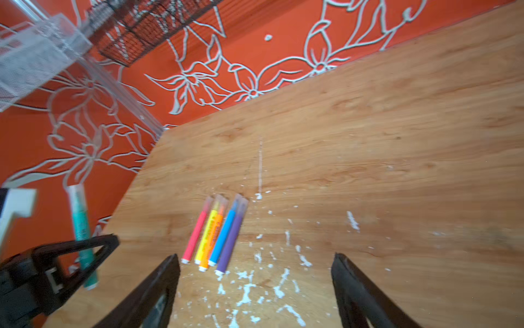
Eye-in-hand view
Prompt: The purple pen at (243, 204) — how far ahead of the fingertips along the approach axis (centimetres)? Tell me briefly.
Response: 23.6 cm from the fingertips.

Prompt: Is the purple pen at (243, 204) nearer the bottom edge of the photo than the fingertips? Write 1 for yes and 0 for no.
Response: 0.

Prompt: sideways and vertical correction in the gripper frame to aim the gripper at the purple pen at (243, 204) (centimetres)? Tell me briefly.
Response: Go 2.3 cm to the left and 16.0 cm down.

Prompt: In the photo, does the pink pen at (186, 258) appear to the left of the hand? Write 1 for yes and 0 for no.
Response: 1

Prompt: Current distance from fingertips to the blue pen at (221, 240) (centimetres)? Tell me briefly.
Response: About 27.7 cm.

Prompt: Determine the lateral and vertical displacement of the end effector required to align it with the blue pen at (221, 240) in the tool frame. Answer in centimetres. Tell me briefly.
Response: Move 6.3 cm to the left and 19.8 cm down.

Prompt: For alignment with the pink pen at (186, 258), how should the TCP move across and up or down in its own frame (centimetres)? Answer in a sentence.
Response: It's 13.4 cm to the left and 24.0 cm down in the gripper's frame.

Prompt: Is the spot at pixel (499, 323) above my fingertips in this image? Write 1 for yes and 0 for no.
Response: 0.

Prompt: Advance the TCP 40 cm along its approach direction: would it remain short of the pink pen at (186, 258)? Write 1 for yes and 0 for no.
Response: 0

